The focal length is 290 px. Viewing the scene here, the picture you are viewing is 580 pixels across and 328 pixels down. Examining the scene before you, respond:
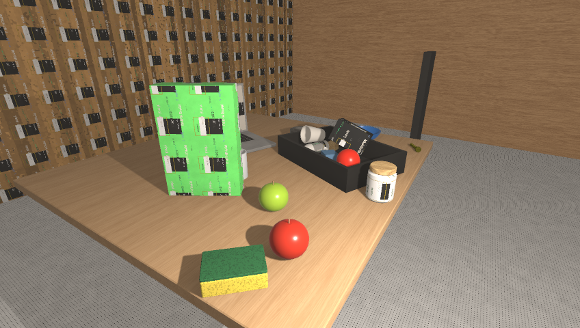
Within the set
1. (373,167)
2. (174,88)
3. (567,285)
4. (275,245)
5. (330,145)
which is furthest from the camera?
(567,285)

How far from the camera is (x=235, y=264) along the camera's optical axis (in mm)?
513

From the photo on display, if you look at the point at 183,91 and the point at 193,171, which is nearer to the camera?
the point at 183,91

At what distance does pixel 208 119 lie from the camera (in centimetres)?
73.9

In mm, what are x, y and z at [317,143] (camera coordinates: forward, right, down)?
(1108, 105, -77)

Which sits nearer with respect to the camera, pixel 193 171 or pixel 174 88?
pixel 174 88

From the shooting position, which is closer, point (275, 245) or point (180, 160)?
point (275, 245)

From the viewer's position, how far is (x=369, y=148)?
1059 mm

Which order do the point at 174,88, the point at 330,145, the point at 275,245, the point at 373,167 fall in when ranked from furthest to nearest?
the point at 330,145 > the point at 373,167 > the point at 174,88 > the point at 275,245

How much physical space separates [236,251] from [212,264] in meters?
0.051

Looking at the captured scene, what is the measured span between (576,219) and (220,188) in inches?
103.47

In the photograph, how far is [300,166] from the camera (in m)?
1.014

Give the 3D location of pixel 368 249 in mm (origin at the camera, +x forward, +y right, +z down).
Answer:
(613, 166, 179)

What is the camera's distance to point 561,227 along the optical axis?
201.4 centimetres

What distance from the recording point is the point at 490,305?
1424 millimetres

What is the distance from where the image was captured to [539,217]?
2131 millimetres

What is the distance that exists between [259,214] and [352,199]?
10.21 inches

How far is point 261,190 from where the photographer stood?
73.1 centimetres

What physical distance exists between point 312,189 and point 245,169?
0.733ft

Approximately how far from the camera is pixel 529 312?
1.385 meters

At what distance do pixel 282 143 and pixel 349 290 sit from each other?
652 mm

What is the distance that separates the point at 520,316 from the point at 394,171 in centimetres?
122.9

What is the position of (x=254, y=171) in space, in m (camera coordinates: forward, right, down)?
(0.976, -0.120, 0.026)
